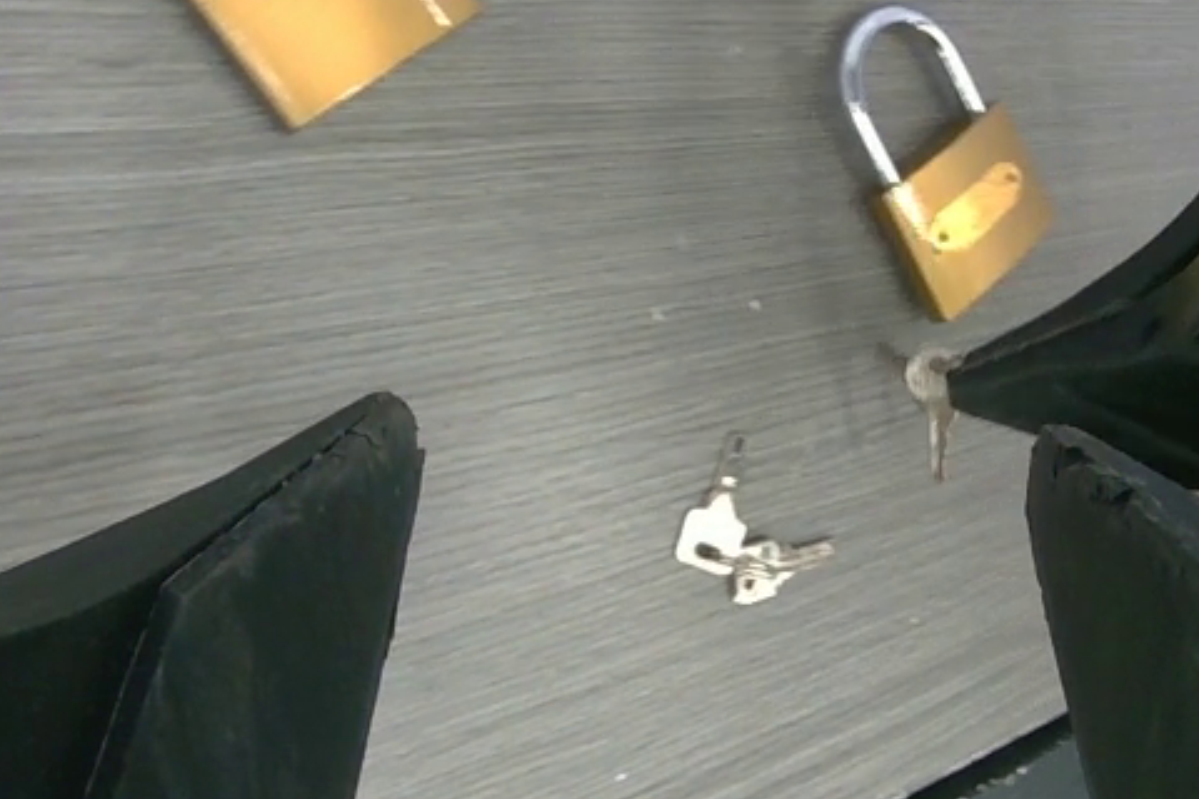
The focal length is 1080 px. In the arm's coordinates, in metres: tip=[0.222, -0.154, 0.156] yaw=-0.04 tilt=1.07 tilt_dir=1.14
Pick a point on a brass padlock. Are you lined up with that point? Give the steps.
Brass padlock: pixel (967, 213)
Where the gripper would land if lowered vertically: (399, 411)
Error right in the picture ≈ 0.185 m
Error up in the picture ≈ 0.064 m
Picture right, in the arm's axes = (cos(yaw), sin(yaw)) = (cos(-0.04), sin(-0.04)) = (0.999, -0.040)
Picture up, in the arm's axes = (-sin(yaw), cos(yaw)) = (0.040, 0.999)
Move = error right * picture right + error up * picture up = 0.185 * (0.999, -0.040) + 0.064 * (0.040, 0.999) = (0.187, 0.057) m
Target = tip + move = (0.222, -0.154) + (0.187, 0.057) = (0.409, -0.097) m
Distance to move = sqrt(0.187^2 + 0.057^2) = 0.195 m
Lined up (within 0.02 m)? 0.195 >= 0.02, so no
